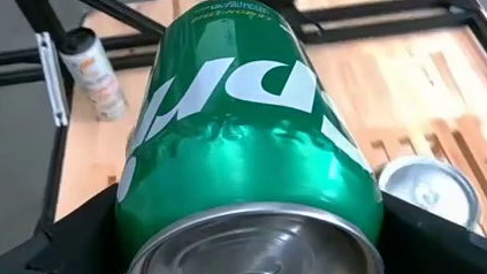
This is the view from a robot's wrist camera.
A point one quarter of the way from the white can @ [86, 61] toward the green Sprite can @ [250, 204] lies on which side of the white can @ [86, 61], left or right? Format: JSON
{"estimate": "right"}
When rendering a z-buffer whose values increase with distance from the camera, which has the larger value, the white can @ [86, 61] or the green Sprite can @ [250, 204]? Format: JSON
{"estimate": "the white can"}
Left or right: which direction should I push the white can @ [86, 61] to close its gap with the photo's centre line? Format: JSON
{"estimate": "right"}
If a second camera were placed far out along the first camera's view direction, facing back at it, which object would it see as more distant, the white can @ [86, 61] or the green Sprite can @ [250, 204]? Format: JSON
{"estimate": "the green Sprite can"}
